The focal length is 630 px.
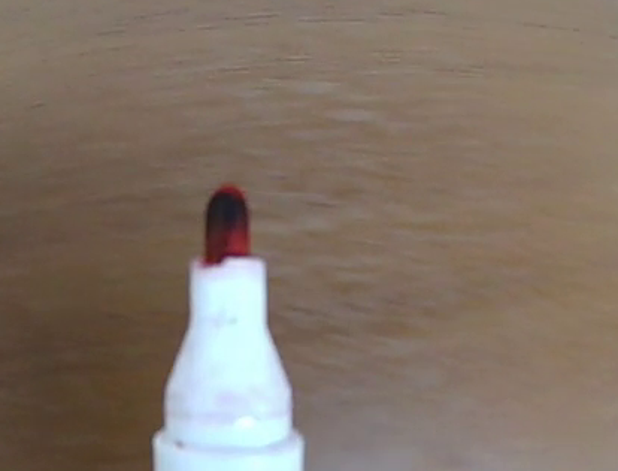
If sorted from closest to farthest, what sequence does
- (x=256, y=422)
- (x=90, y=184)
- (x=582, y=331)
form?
(x=256, y=422), (x=90, y=184), (x=582, y=331)

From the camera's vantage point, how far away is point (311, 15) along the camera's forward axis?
15.9 cm

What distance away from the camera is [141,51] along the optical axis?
5.76 inches

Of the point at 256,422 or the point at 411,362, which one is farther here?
the point at 411,362

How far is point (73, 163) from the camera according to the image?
0.14m

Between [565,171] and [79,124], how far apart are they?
12.9 cm

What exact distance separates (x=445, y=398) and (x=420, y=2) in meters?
0.11

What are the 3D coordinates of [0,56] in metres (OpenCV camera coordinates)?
(-0.074, -0.047, 0.138)

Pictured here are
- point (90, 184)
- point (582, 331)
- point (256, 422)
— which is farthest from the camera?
point (582, 331)

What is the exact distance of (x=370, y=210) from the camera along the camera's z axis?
0.15 m

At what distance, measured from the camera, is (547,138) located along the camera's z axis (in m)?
0.17

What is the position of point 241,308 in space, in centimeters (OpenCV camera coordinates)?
(-0.6, 0.7, 5.6)

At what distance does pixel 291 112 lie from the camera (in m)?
0.15

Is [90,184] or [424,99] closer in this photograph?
[90,184]

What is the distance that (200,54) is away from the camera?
150mm

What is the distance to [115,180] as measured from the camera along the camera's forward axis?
13.9 centimetres

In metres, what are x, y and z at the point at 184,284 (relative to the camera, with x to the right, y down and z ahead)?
(-0.027, 0.011, 0.137)

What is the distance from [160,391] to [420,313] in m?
0.06

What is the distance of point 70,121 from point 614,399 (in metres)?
0.16

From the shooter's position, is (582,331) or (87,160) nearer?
(87,160)

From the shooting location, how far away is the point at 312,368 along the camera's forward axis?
0.14 meters

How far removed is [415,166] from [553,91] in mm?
56
